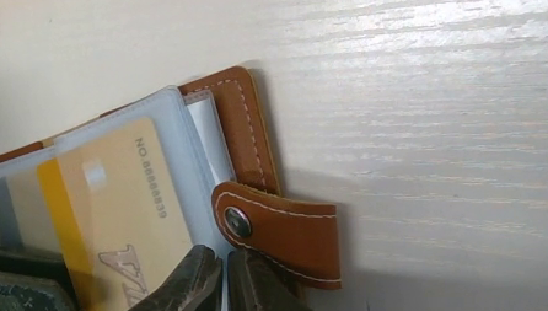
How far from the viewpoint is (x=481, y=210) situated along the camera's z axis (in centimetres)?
12.2

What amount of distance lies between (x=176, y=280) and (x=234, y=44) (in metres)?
0.072

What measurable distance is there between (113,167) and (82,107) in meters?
0.035

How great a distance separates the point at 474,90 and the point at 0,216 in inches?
7.17

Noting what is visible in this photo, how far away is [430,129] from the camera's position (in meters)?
0.126

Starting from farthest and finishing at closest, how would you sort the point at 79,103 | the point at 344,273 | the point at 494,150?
the point at 79,103, the point at 344,273, the point at 494,150

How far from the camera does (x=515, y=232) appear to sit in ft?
0.389

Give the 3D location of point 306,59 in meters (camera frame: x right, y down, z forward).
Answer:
(0.008, -0.025, 0.141)

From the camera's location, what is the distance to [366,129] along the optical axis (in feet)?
0.440

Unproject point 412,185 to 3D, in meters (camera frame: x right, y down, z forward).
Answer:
(0.033, 0.007, 0.129)

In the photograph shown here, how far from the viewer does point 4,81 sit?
21.3cm

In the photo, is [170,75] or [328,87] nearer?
[328,87]

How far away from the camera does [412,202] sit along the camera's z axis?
130 mm

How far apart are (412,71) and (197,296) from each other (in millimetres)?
71

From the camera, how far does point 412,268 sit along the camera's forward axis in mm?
131

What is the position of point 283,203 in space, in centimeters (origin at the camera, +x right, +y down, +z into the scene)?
(0.2, 1.3, 13.9)

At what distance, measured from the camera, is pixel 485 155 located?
12.1 cm

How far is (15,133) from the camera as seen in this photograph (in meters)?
0.213

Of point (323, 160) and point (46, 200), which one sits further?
point (46, 200)

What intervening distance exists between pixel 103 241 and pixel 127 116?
0.043 metres

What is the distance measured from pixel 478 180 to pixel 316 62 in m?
0.049

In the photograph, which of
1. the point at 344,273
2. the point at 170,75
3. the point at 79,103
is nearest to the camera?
the point at 344,273

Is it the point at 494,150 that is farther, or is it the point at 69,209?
the point at 69,209
